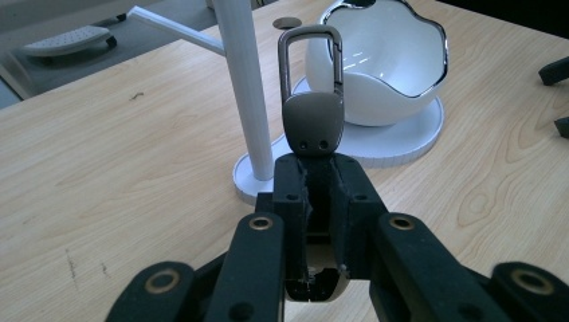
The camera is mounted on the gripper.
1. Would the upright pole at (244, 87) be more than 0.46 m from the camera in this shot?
no
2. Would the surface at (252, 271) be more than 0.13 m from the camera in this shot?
no
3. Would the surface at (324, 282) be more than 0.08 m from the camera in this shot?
yes
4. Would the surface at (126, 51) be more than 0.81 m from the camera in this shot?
yes
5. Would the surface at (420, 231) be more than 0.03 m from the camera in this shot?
yes
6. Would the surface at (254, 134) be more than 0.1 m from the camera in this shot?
yes
